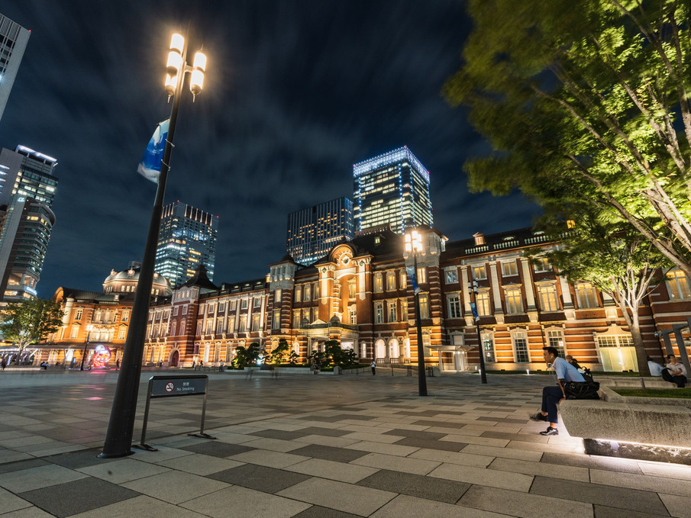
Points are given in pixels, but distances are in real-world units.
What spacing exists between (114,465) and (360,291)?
38.5 m

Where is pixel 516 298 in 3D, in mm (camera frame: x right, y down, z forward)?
(16772, 3962, 34027)

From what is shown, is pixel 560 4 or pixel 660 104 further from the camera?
pixel 660 104

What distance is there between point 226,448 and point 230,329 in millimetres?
52807

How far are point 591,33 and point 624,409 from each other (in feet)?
25.5

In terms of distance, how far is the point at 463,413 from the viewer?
968cm

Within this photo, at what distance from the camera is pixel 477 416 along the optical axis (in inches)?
358

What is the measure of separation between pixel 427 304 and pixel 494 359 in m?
8.36

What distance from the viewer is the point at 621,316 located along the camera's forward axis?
29.3 m

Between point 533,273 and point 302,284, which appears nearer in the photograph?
point 533,273

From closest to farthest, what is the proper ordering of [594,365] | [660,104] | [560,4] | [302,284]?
[560,4], [660,104], [594,365], [302,284]

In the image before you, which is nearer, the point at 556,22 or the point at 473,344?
the point at 556,22

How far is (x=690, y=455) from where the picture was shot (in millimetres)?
4701

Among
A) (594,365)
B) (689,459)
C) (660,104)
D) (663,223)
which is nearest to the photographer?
(689,459)

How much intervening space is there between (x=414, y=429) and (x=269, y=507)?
4.81 m

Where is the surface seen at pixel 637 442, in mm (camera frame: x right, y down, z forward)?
(4097, 2590, 4924)

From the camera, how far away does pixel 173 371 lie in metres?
45.0

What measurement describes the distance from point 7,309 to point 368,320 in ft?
189

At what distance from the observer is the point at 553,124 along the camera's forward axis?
29.7ft

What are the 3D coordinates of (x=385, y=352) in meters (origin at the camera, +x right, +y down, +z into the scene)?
(4.57, 11.03, 40.06)

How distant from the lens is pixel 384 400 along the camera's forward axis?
1302 cm

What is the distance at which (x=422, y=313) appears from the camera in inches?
1478

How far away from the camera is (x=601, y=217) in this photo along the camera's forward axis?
42.3 ft
